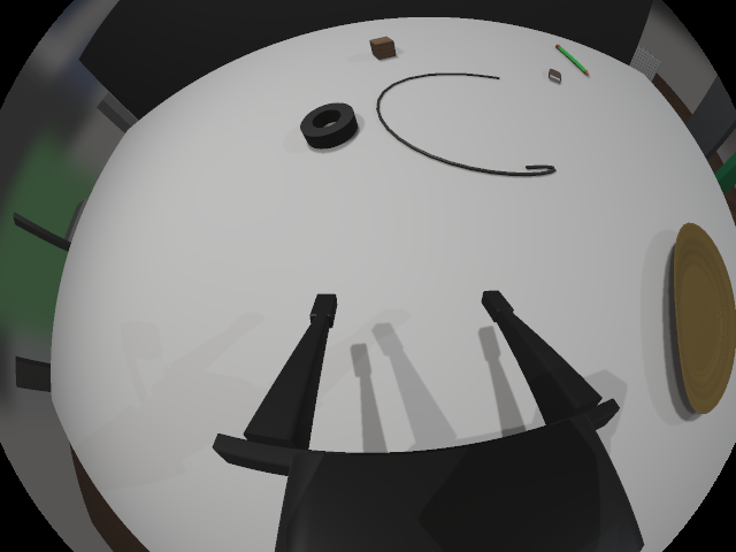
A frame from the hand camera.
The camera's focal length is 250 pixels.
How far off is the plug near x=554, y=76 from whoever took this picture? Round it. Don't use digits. twenty-one centimetres
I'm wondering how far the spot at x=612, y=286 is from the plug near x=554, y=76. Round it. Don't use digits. thirty-two centimetres
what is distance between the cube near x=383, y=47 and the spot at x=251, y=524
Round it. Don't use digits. sixty centimetres
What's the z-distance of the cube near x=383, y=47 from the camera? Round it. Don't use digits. twenty-six centimetres
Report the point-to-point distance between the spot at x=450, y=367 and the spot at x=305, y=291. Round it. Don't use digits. twelve centimetres
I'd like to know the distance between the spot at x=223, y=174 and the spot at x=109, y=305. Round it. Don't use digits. thirty-one centimetres
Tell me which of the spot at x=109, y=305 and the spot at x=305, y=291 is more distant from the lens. the spot at x=109, y=305
